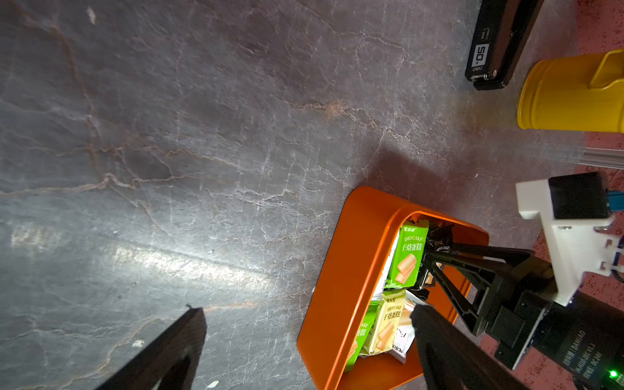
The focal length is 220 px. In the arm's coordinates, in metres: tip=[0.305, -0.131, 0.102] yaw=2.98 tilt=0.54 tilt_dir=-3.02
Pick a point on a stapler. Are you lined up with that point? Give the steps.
Stapler: at (499, 43)
Going straight down, the gripper lands at: (251, 229)
Error right in the picture ≈ 0.254 m
Error up in the picture ≈ 0.141 m
Picture right, in the arm's axes = (cos(yaw), sin(yaw)) = (cos(2.98), sin(2.98)) = (-0.987, 0.161)
Picture up, in the arm's axes = (-sin(yaw), cos(yaw)) = (-0.161, -0.987)
Move = error right × picture right + error up × picture up = 0.254 × (-0.987, 0.161) + 0.141 × (-0.161, -0.987) = (-0.273, -0.098) m
Target = tip + move = (0.305, -0.131) + (-0.273, -0.098) = (0.032, -0.229) m
Distance to move = √((-0.273)² + (-0.098)²) = 0.290 m
Lined up (within 0.02 m)? 0.290 ≥ 0.02, so no
